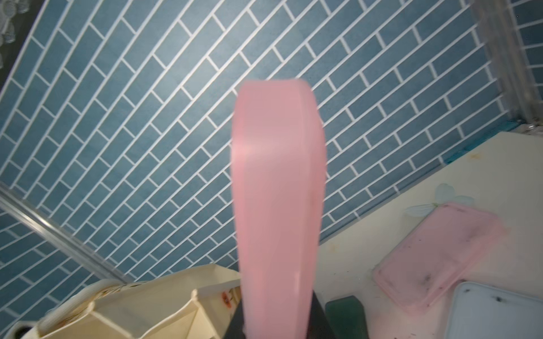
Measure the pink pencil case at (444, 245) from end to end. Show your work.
Real span: about 20.5 cm
Endpoints: (390, 298), (480, 211)
Apparent span = sqrt((480 - 390)^2 + (298 - 211)^2) = 125 px
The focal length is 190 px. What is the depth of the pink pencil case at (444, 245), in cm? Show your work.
Depth = focal length * real span / apparent span = 190 * 20.5 / 125 = 31.2 cm
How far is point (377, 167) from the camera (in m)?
0.49
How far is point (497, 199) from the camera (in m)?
0.34
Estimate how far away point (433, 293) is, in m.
0.28
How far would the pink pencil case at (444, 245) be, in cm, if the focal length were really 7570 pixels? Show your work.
Depth = focal length * real span / apparent span = 7570 * 20.5 / 125 = 1241.5 cm
